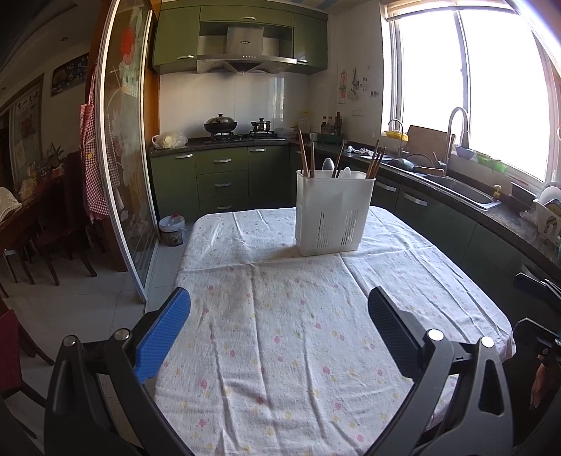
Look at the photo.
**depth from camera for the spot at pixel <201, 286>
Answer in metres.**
That's 0.34 m.

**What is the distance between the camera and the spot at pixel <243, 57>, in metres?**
Close to 1.46 m.

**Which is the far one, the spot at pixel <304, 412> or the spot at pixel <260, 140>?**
Looks like the spot at pixel <260, 140>.

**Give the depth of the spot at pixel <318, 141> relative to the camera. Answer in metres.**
Roughly 2.03 m.

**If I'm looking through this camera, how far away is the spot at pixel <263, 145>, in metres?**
The camera is 1.85 m from the spot at pixel <263, 145>.

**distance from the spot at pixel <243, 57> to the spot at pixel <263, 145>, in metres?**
0.88 m or so.

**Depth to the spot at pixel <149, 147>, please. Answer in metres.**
It's about 1.56 m away.

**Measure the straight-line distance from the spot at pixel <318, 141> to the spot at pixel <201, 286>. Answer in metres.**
2.04 m or so.

